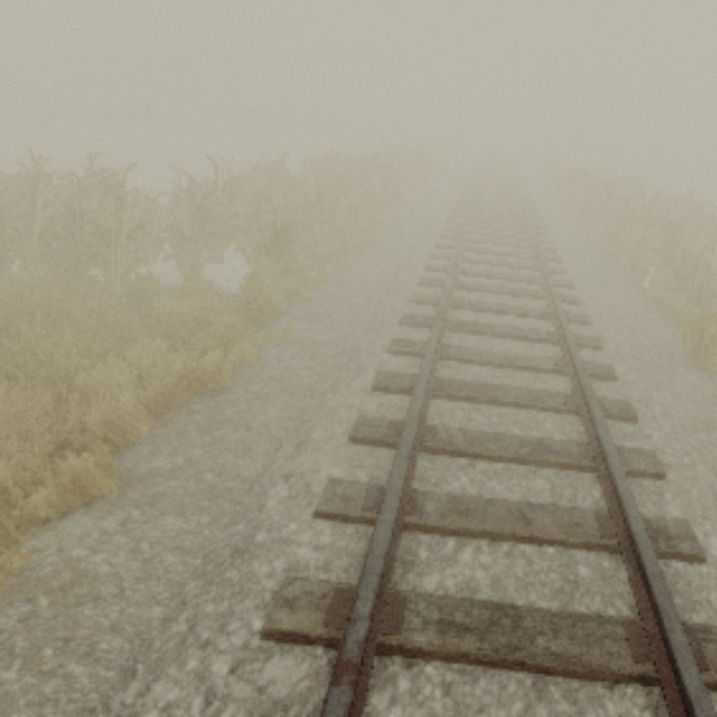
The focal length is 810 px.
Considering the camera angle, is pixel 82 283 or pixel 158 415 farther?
pixel 82 283

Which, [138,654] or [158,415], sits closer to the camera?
[138,654]

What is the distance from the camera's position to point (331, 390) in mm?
7734

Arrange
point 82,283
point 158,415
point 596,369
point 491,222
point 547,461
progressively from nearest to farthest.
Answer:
point 547,461 → point 158,415 → point 596,369 → point 82,283 → point 491,222

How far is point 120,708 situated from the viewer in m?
3.85

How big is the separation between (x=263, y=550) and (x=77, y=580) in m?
0.98

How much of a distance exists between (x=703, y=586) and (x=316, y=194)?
505 inches

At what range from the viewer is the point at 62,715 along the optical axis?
3.87 meters

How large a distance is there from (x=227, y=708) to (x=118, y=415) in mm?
3814

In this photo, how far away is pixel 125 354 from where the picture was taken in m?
9.12

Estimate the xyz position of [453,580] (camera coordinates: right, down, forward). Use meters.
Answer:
(0.57, 1.26, 4.69)

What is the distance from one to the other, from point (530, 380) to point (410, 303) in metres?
3.13

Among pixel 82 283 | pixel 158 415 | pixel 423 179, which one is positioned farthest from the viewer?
pixel 423 179

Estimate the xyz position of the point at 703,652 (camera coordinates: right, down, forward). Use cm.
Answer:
(178, 150, 403)

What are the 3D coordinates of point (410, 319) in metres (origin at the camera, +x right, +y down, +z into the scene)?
(0.70, -0.51, 10.04)

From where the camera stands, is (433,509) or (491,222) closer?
(433,509)

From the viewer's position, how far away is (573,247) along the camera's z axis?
18558mm

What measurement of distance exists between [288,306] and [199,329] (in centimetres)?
168

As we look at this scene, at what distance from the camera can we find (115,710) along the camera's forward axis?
385cm

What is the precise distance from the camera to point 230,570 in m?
4.79
